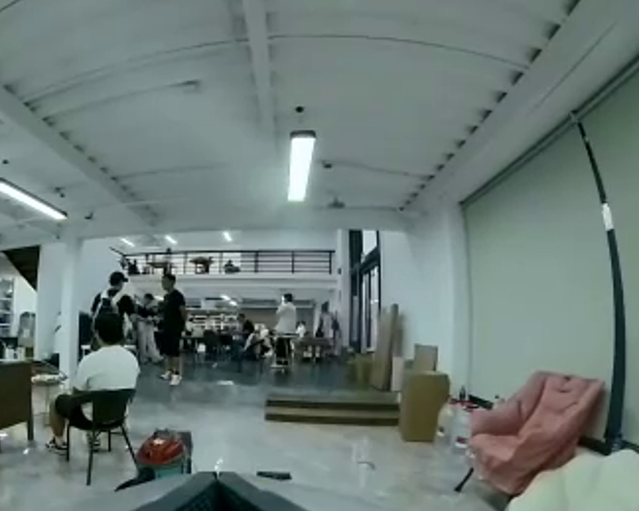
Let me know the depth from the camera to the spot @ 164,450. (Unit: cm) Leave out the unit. 122
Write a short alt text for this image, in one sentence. People gather in a spacious, bright workspace with an upper-level railing at the back.
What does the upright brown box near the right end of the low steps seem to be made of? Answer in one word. Cardboard
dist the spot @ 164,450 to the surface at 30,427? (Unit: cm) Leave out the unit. 162
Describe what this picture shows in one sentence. A wide-angle view of a large indoor space with a white ceiling, where people stand and sit in the background, a person in a white shirt sits on a dark chair at left, and a pink padded chair stands at right.
